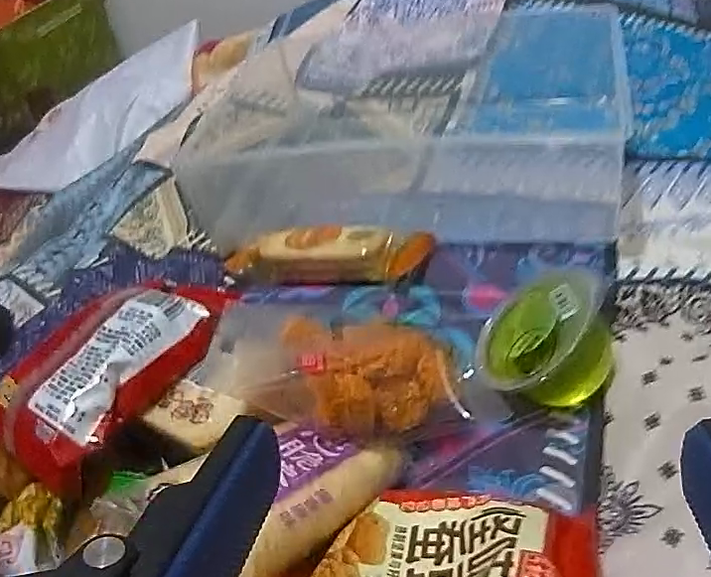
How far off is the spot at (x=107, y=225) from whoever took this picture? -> about 18.5 inches
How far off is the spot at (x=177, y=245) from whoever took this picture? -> about 16.3 inches
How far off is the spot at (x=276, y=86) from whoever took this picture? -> about 21.0 inches
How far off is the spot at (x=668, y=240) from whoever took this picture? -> about 11.5 inches
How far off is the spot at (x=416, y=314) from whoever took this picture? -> about 11.6 inches
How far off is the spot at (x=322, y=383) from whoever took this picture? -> about 8.5 inches
